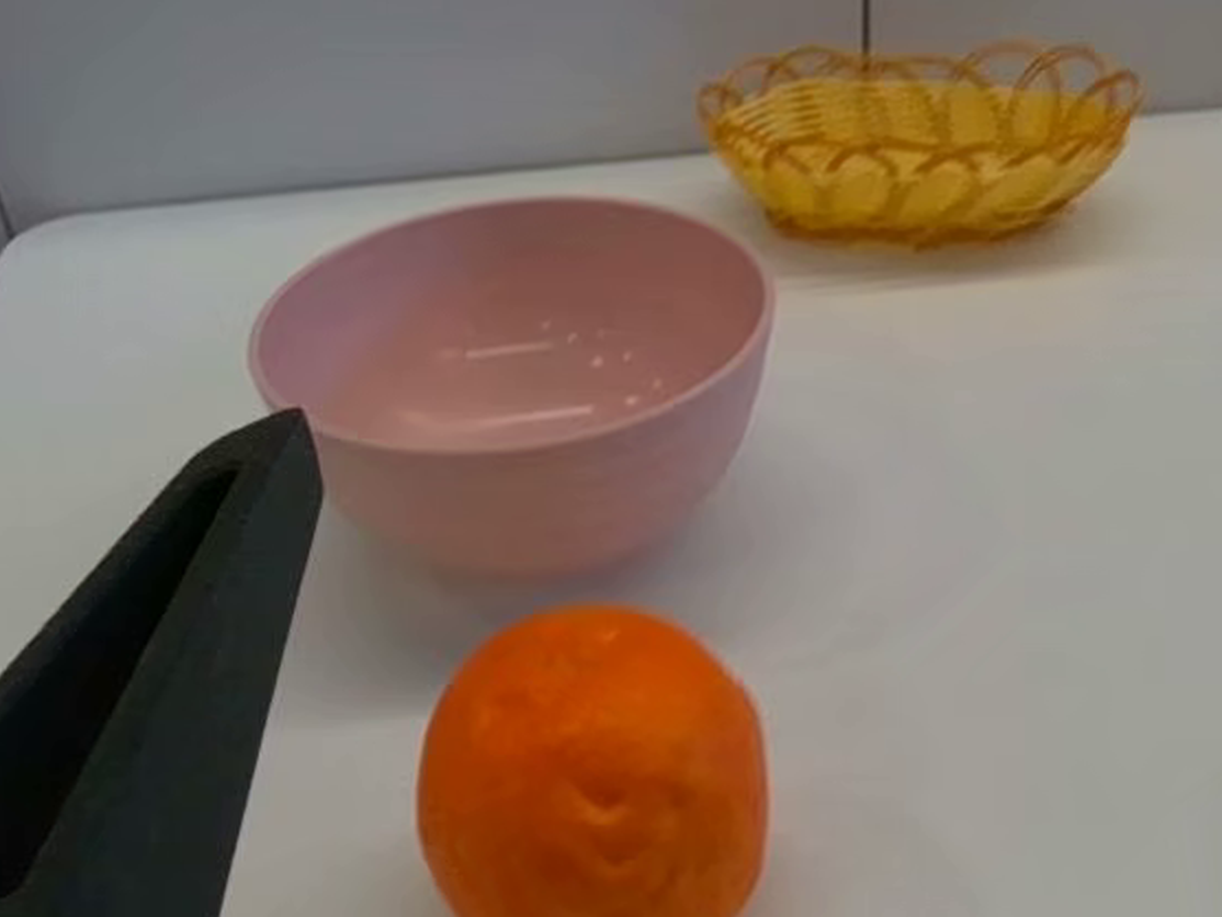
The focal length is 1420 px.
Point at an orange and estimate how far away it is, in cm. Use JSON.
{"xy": [593, 746], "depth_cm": 27.4}
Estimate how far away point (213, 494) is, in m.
0.107
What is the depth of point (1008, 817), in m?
0.344
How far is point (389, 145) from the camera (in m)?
0.660
